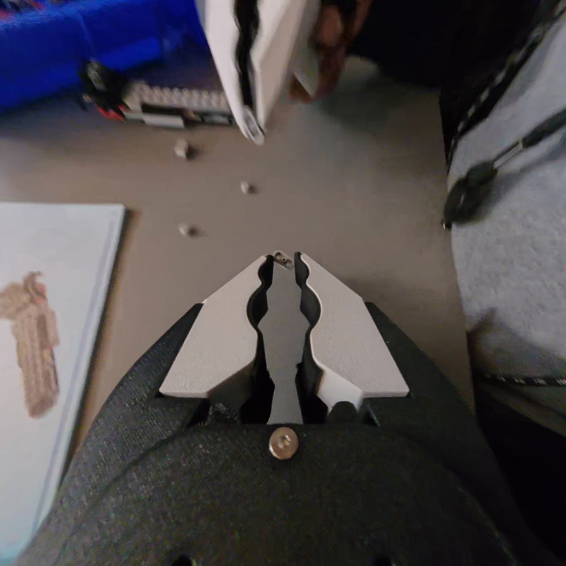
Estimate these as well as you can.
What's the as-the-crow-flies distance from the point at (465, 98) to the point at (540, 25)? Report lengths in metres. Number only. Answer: 0.061
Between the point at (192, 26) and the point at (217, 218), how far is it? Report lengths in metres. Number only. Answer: 0.209
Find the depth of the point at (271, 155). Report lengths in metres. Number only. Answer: 0.214
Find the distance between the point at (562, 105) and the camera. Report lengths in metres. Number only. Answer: 0.138
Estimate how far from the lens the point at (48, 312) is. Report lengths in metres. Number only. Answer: 0.148
